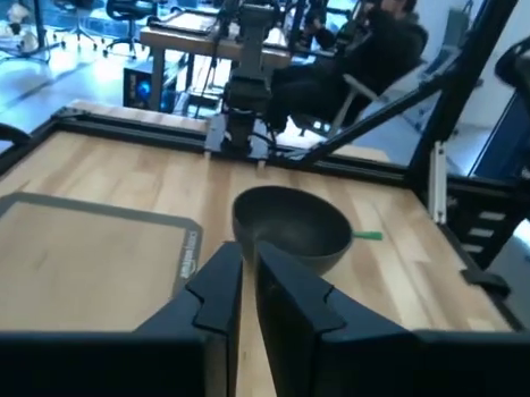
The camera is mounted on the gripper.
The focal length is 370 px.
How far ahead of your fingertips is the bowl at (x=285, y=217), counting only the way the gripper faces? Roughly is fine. About 38 cm, forward only.
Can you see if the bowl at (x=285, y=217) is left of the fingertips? Nope.
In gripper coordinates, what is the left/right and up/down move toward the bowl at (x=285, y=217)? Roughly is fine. Move 9 cm right and 15 cm down.
